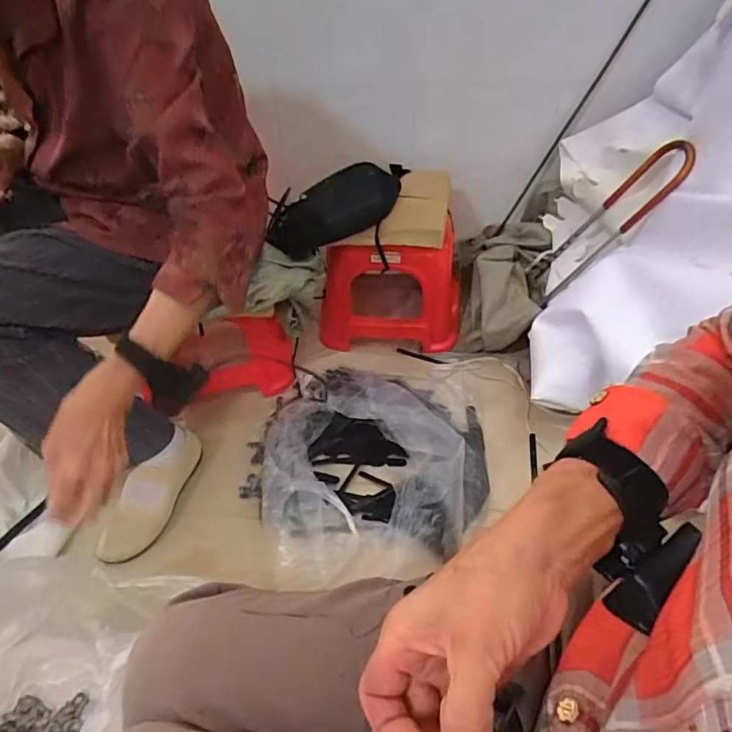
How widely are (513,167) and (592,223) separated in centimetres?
37.7

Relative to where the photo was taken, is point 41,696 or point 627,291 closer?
point 41,696

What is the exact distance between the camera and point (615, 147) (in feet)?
3.681

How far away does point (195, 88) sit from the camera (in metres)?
0.551

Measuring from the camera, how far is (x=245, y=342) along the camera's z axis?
105.5 cm

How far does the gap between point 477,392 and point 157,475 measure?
62.6 cm

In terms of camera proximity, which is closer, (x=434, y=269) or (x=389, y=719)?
(x=389, y=719)

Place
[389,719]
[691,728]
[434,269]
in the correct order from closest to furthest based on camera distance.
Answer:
[691,728] < [389,719] < [434,269]

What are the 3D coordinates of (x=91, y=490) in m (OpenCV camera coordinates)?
(-0.278, 0.126, 0.532)

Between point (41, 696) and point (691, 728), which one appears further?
point (41, 696)

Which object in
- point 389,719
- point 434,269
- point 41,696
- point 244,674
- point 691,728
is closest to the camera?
point 691,728

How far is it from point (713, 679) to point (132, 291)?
760 millimetres

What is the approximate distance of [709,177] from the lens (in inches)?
35.52

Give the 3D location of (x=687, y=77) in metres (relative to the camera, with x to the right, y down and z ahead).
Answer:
(0.647, -0.582, 1.057)

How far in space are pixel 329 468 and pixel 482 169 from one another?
0.974 meters

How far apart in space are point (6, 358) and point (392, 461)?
612 millimetres

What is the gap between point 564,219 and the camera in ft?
3.974

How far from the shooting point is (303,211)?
101.8 cm

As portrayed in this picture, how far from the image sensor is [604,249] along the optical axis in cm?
109.4

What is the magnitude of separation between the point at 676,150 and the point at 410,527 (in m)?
0.871

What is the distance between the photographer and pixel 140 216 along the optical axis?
28.29 inches

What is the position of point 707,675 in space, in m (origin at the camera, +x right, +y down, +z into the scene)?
(0.126, 0.114, 0.193)

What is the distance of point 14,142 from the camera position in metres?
0.784
